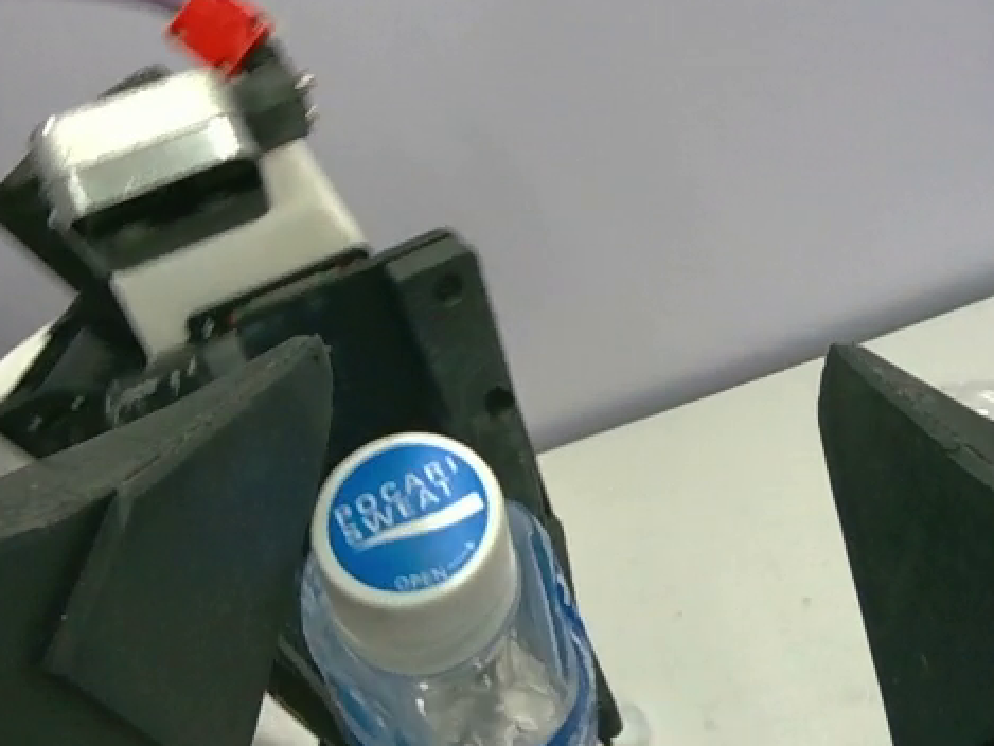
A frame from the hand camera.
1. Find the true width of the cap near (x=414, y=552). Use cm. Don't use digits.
Three centimetres.
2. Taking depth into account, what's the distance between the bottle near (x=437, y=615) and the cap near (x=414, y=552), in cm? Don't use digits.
One centimetre.
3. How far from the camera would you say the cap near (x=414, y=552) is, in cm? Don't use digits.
Fourteen centimetres.
